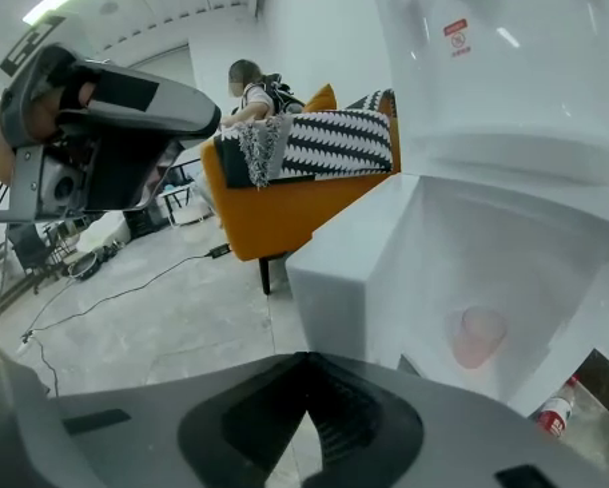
Which has the larger distance to the camera, the surface at (370, 118) or the pinkish cup located at (478, 334)? surface at (370, 118)
What's the length of the vector from the pinkish cup located at (478, 334) to the surface at (370, 118), in cm? 61.8
Which sits in front relative to the camera, the surface at (337, 70) or the surface at (453, 106)? surface at (453, 106)
Where along the depth axis is the surface at (127, 278), counting from the camera, in cm? 112.5
Is the surface at (194, 217) nearer to the camera than the surface at (184, 118), or the other way round? surface at (184, 118)
Checking: how far is the surface at (127, 278) from the surface at (184, 118), in cm? 156.8
Tell me the distance between the camera and the surface at (142, 309). Use cm. 76.8
